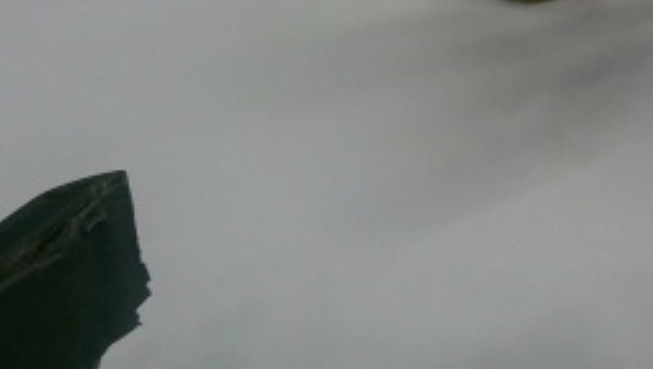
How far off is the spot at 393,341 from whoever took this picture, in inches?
6.7
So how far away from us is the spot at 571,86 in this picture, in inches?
10.6
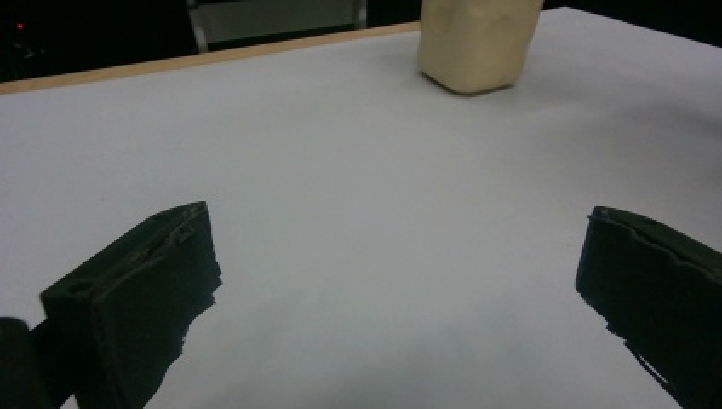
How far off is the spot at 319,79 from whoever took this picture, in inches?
14.4
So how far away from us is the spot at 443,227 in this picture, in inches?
8.3
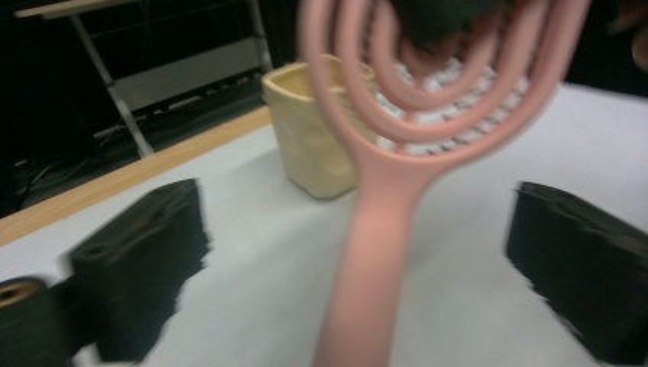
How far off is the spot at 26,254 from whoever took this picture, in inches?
12.6
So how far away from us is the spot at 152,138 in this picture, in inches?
72.2
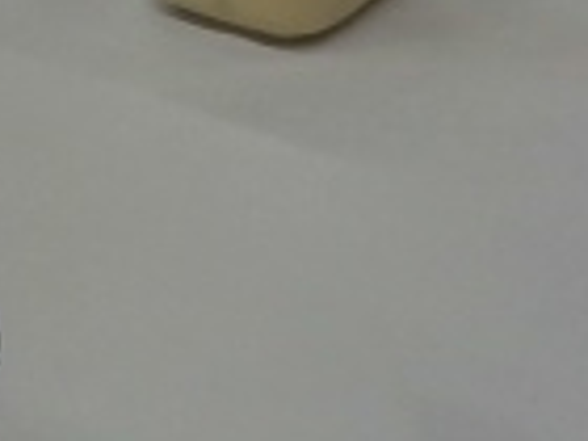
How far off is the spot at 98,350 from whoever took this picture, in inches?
8.3
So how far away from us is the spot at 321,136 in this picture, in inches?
10.9
